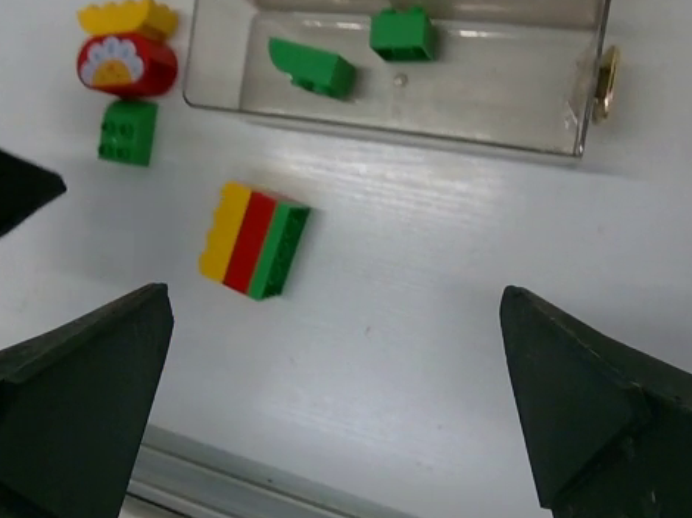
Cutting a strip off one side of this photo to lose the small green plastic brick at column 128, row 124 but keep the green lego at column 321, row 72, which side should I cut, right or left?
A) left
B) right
A
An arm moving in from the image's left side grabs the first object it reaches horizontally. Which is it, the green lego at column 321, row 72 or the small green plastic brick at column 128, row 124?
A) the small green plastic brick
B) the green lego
A
